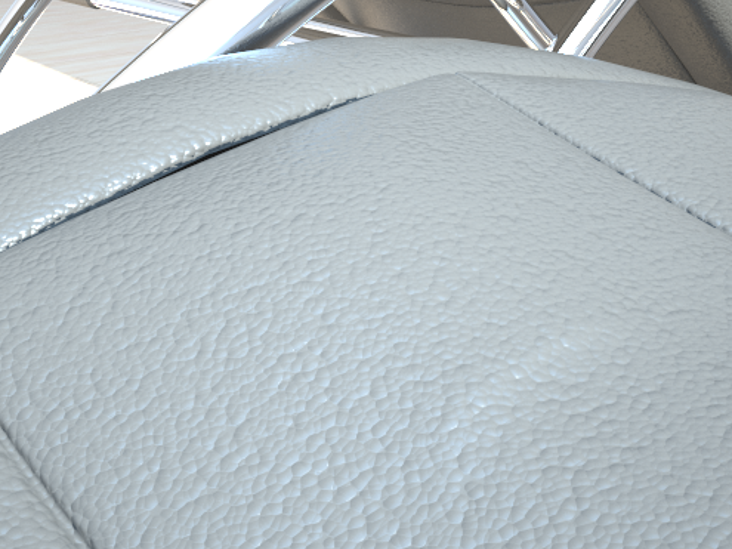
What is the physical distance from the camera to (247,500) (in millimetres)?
262

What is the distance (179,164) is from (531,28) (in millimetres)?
681

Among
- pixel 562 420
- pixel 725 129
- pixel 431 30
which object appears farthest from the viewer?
pixel 431 30

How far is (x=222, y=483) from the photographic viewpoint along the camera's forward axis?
0.87 ft

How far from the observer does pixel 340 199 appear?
330mm

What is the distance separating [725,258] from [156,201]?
0.15m

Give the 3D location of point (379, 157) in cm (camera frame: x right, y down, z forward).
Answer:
(0, -3, 35)

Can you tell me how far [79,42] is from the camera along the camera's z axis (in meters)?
3.40

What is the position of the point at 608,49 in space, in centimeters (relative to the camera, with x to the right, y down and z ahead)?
(24, -22, 127)

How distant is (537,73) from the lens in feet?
1.57

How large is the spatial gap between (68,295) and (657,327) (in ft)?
0.45

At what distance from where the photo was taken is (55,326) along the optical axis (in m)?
0.31

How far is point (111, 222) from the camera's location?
34 cm

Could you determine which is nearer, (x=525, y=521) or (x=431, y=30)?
(x=525, y=521)

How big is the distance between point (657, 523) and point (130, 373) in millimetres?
120

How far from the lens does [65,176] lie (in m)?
0.37

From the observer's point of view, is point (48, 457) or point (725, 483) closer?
point (725, 483)

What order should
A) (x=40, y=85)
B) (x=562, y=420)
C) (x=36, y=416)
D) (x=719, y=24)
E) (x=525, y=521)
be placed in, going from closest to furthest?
(x=525, y=521) < (x=562, y=420) < (x=36, y=416) < (x=719, y=24) < (x=40, y=85)

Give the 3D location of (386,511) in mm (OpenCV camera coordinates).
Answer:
(4, 45, 255)

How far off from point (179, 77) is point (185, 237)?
4.5 inches

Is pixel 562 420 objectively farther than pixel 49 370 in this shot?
No

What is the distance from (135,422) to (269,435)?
31mm

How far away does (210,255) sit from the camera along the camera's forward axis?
317mm
